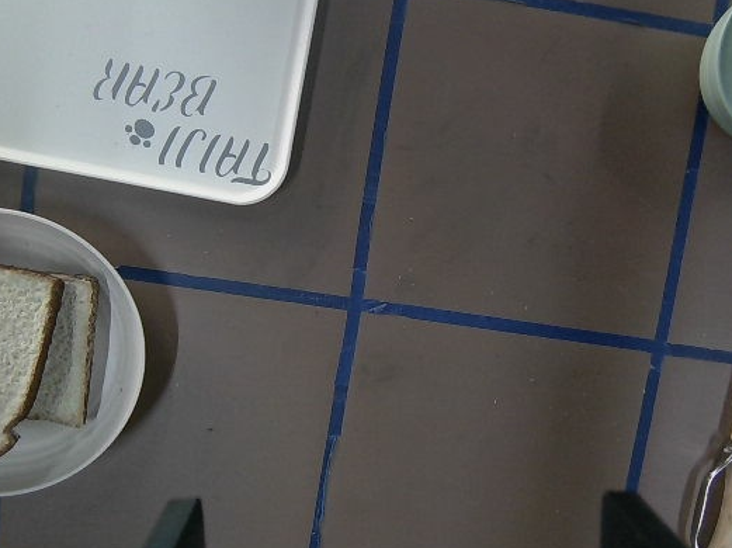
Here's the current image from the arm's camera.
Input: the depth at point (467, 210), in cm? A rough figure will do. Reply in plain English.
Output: From the viewpoint of this photo, point (467, 210) is 48 centimeters away.
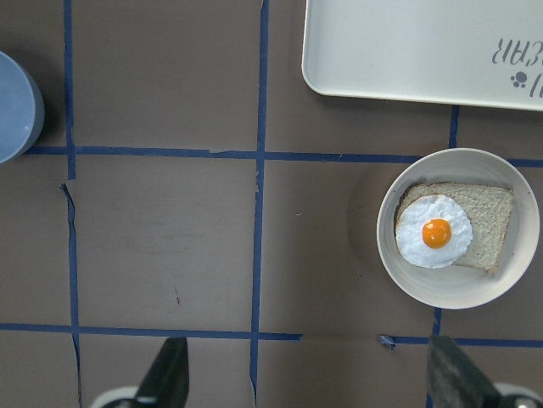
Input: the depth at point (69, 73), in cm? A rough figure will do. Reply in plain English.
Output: From the viewpoint of this photo, point (69, 73) is 49 centimeters away.
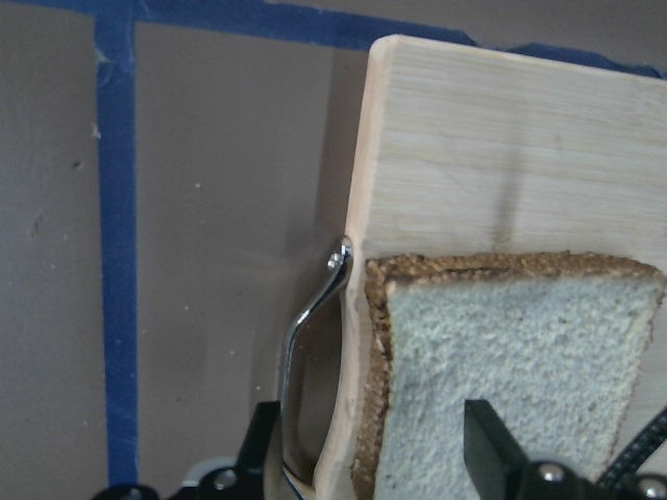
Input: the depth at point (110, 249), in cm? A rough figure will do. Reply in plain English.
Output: From the viewpoint of this photo, point (110, 249) is 14 centimeters away.
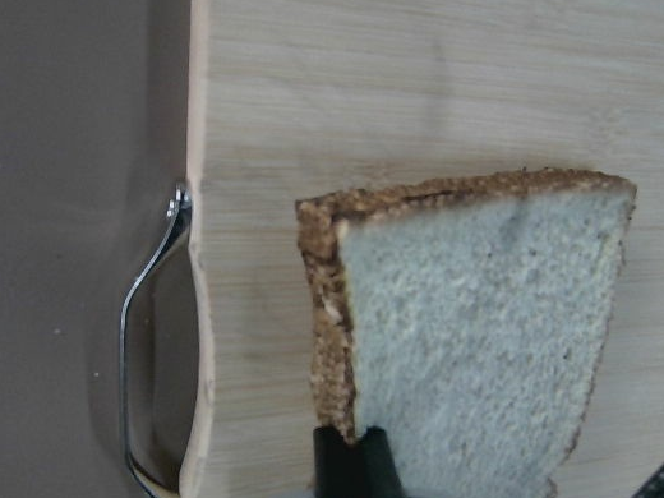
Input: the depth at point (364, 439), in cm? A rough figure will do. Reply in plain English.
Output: From the viewpoint of this photo, point (364, 439) is 15 centimeters away.
